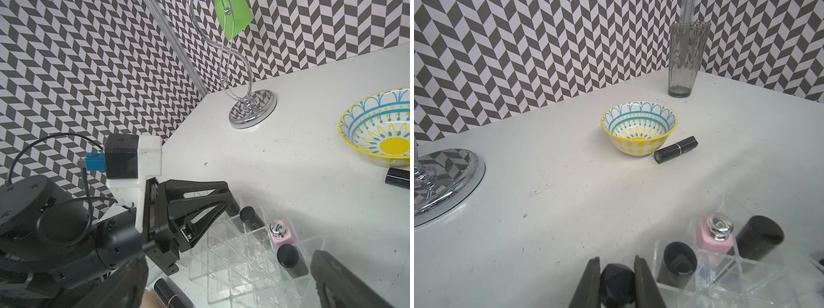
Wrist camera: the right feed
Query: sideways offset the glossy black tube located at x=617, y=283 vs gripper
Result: 0.2 cm to the right.
